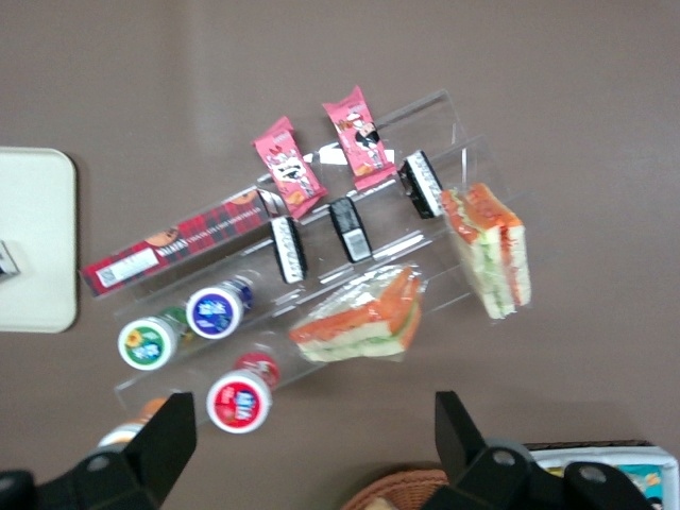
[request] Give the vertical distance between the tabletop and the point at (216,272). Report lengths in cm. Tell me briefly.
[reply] Its height is 2.1 centimeters.
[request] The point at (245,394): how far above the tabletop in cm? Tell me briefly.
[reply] Its height is 22.9 centimeters.
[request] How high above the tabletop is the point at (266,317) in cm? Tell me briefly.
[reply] Its height is 1.5 centimeters.
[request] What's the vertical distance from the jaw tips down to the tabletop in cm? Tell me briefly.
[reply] The tips are 44.2 centimeters up.
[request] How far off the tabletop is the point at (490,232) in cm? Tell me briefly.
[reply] Its height is 25.0 centimeters.
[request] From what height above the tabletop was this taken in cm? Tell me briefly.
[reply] The camera is at 59.4 centimeters.
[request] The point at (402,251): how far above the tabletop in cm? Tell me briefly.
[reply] It's 0.0 centimeters up.
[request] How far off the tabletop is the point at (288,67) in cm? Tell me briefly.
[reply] It's 0.0 centimeters up.
